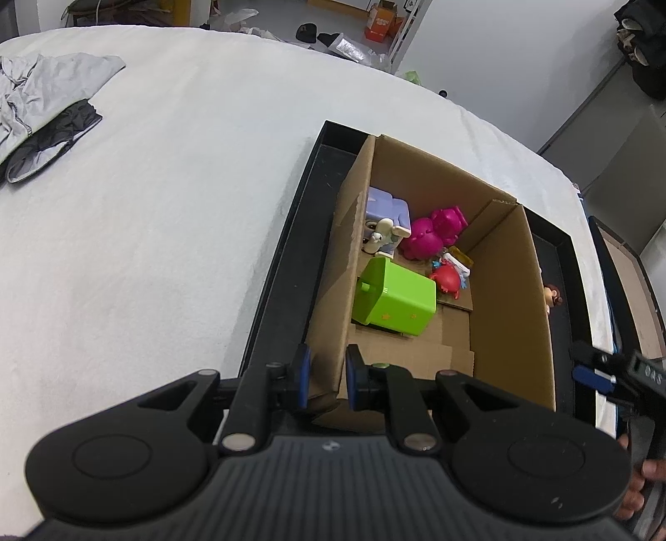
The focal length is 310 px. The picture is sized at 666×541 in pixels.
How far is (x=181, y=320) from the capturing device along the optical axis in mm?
214

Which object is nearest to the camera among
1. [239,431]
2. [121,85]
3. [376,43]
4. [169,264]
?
[239,431]

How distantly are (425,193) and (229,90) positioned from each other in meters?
0.302

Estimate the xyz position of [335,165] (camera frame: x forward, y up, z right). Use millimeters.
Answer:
(330, 125, 5)

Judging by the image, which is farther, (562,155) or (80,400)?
(562,155)

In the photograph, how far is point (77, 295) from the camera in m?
0.194

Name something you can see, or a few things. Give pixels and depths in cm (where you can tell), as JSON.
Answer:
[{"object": "black tray", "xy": [291, 233]}, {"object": "lilac toy", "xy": [385, 212], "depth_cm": 24.1}, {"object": "green toy block", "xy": [396, 298], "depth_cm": 20.6}, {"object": "magenta toy", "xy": [433, 237], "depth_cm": 25.4}, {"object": "cardboard box", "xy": [512, 291], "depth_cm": 22.3}, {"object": "red toy", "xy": [448, 279], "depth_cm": 24.9}]

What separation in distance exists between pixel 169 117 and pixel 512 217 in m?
0.393

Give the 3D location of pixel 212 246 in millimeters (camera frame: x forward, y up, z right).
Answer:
(248, 28, -100)

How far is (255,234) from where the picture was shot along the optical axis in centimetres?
26.4

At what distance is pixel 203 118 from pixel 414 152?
0.256 meters

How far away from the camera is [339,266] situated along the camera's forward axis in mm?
182

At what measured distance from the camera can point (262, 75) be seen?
38.5 cm

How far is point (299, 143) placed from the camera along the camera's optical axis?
331mm

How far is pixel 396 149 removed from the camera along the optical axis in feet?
0.729

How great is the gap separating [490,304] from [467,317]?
0.031 m

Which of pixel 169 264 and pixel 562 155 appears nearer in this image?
pixel 169 264

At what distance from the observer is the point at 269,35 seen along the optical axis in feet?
4.038
